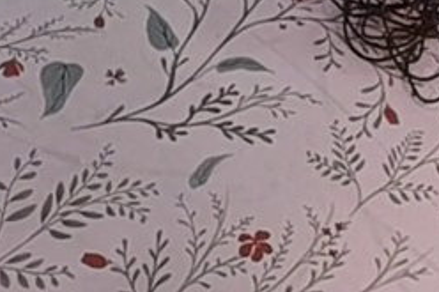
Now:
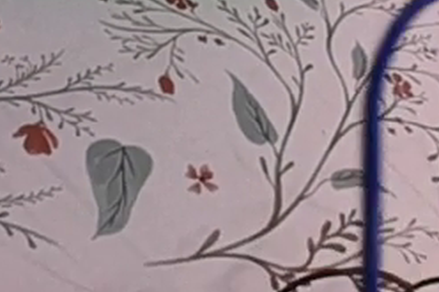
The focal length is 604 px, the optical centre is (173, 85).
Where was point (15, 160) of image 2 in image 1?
out of view
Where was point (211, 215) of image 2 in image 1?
[119, 97]
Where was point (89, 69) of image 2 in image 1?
[47, 22]
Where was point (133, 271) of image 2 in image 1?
[64, 133]
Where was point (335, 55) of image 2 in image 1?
out of view
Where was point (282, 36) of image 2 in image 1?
out of view
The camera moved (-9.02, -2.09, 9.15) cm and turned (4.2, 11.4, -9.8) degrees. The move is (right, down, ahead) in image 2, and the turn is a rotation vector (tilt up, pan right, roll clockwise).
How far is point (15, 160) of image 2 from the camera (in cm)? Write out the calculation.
Match in image 1: out of view, so can't triangulate
Depth by eye ≈ 15.8 cm
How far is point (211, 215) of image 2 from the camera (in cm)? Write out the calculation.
Match in image 1: (119, 97)
Lens distortion: small
Corrected for the turn = (119, 97) rotated by (-4.2, -11.4, 9.8) degrees = (-11, 122)
Shift in x = -11 − 211 = -222 px
Pixels from centre = -11 − 173 = -184 px
Depth = (focal length × move right − pixels from centre × move ahead) / shift = (604 × (-9.02) − (-184) × 9.15) / (-222) = (-5448.08 − (-1683.6)) / (-222) = -3764.48 / (-222) = 17.0 cm
